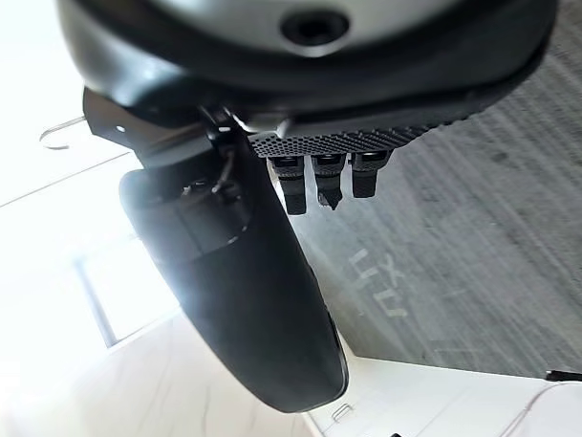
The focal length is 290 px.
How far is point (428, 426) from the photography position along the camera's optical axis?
3.587ft

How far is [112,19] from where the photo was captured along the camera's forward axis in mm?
43

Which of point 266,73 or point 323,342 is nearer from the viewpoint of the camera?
point 266,73

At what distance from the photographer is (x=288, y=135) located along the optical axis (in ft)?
0.23

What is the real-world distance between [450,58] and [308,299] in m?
0.07

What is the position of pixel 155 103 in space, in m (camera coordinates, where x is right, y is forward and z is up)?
(-0.026, 0.056, 0.022)

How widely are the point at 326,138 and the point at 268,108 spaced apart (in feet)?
0.09

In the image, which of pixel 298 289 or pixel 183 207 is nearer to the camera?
pixel 183 207

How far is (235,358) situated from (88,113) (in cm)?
7.4

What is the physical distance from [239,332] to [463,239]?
108.4cm

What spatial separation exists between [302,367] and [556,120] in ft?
2.76

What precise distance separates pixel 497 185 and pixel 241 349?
0.95 meters

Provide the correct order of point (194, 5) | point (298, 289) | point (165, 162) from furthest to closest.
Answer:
point (298, 289), point (165, 162), point (194, 5)

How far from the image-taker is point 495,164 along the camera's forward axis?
791 mm

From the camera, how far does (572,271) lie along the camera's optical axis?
2.449 feet

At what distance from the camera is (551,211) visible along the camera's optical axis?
73.0cm

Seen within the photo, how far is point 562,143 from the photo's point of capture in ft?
2.12

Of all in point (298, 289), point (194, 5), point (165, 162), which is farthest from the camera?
point (298, 289)

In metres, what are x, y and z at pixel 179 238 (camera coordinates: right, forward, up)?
(-0.027, 0.068, -0.005)

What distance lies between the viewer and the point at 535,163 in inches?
28.04

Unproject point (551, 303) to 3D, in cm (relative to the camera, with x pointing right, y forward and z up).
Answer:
(76.7, 83.1, -25.1)

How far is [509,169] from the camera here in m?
0.77

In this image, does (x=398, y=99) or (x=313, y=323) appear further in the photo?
(x=313, y=323)
